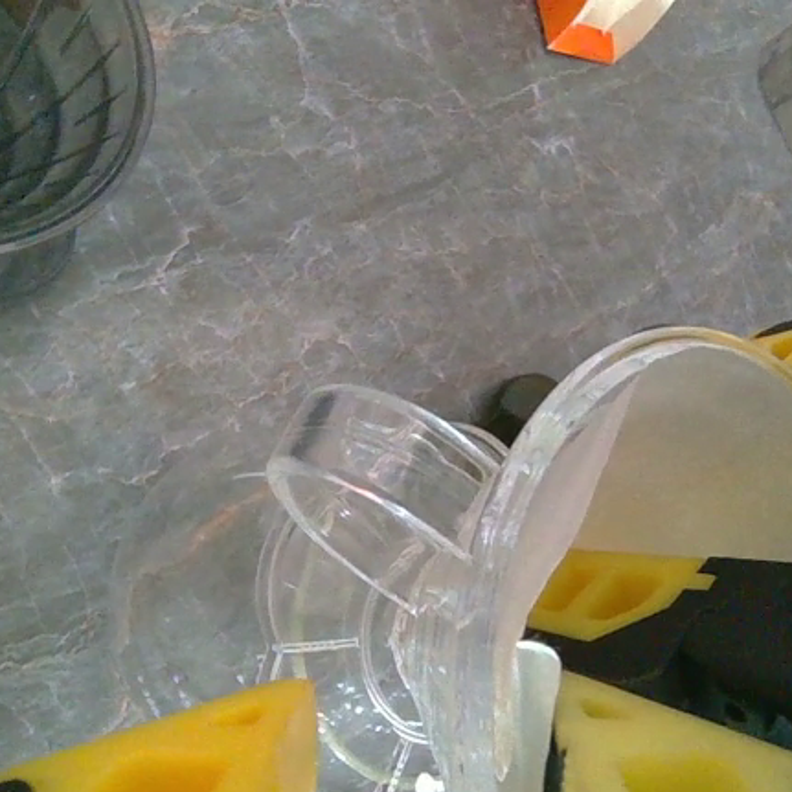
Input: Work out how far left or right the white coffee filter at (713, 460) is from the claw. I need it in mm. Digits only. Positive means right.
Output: 53
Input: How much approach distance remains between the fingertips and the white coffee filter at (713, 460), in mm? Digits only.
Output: 48
